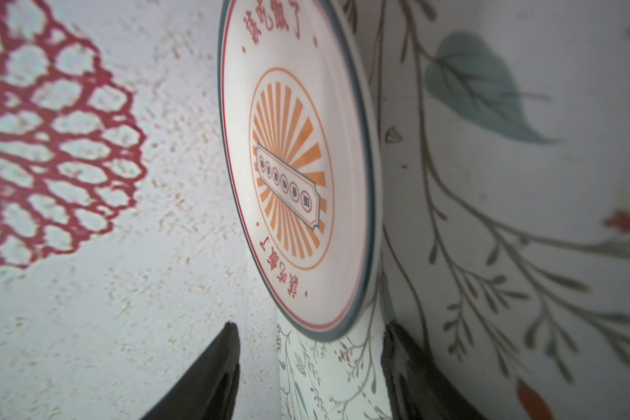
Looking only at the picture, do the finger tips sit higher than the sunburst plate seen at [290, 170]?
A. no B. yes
A
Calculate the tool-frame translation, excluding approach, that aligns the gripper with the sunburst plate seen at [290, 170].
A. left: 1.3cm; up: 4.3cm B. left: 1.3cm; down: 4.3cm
A
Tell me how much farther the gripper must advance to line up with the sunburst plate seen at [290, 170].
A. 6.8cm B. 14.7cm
A
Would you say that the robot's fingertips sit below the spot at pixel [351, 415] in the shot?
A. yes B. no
B
